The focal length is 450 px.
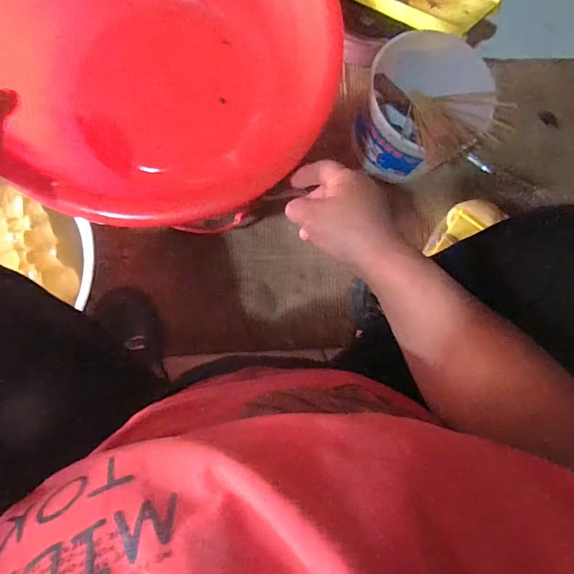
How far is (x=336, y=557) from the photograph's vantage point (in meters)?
0.143

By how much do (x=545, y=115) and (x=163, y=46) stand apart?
660mm

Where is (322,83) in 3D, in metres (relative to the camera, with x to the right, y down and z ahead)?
(0.034, -0.192, 0.420)

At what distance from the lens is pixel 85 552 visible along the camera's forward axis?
166mm

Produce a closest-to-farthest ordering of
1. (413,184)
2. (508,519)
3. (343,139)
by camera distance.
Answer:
(508,519)
(413,184)
(343,139)

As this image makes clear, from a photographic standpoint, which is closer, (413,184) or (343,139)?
(413,184)

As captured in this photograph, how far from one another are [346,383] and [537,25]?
3.021 ft

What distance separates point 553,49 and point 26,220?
100.3 cm

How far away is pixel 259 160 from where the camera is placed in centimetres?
51.8

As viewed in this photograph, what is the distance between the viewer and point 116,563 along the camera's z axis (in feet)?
0.522

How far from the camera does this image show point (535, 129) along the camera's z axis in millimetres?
789

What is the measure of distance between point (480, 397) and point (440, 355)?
0.038 meters

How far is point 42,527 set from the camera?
0.183 metres

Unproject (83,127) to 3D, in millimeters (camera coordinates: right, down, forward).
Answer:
(-224, -176, 499)

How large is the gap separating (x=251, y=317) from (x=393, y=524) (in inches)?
23.04

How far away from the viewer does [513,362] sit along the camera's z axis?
297 mm

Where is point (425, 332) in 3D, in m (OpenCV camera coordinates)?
(0.102, 0.033, 0.327)

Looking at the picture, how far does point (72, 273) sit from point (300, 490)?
0.581m

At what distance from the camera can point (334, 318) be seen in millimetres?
718

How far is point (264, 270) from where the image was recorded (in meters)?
0.738

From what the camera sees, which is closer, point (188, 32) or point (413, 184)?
point (188, 32)

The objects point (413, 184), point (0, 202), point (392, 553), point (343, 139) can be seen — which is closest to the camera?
point (392, 553)

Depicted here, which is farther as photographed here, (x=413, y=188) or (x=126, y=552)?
(x=413, y=188)
